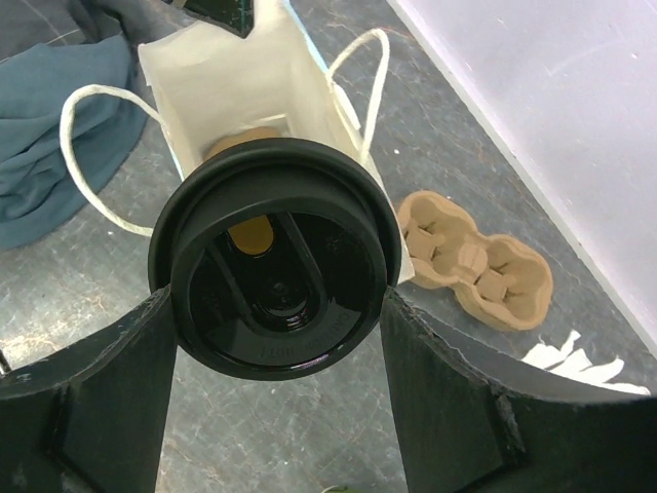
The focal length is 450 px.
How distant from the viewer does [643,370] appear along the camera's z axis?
26.09 inches

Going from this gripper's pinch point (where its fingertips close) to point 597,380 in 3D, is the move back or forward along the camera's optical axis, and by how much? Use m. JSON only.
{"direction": "forward", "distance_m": 0.260}

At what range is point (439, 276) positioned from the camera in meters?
0.530

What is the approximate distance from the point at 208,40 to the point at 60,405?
31.3cm

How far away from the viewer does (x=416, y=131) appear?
664 millimetres

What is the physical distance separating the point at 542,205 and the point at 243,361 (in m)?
0.649

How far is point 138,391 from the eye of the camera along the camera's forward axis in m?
0.096

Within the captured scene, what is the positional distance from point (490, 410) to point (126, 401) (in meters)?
0.070

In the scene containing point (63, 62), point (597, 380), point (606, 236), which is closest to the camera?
point (597, 380)

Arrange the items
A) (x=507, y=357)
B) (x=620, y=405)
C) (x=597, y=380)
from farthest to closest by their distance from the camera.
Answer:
1. (x=597, y=380)
2. (x=507, y=357)
3. (x=620, y=405)

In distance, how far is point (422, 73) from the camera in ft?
2.286

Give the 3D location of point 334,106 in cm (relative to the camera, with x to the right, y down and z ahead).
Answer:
(0.3, -9.8, 31.3)

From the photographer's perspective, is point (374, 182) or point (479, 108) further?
point (479, 108)

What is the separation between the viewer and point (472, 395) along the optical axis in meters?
0.077

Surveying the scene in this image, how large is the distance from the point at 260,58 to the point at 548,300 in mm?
441

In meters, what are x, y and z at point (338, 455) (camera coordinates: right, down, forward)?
(0.010, 0.243, 0.516)

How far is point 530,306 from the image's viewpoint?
22.18 inches

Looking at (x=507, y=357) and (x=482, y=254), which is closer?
(x=507, y=357)

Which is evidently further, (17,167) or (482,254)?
(482,254)

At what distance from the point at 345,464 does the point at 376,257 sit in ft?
1.481

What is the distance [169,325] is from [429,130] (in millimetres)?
612

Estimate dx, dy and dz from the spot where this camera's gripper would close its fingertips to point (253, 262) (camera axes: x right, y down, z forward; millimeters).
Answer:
(-8, -12, -6)

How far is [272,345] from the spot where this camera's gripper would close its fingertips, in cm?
1.6

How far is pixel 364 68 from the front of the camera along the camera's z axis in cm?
67.0

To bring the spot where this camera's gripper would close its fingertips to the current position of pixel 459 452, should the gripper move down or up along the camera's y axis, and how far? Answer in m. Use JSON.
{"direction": "down", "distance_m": 0.020}

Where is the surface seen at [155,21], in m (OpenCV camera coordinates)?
(-0.242, -0.315, 0.596)

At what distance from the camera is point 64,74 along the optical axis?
17.40 inches
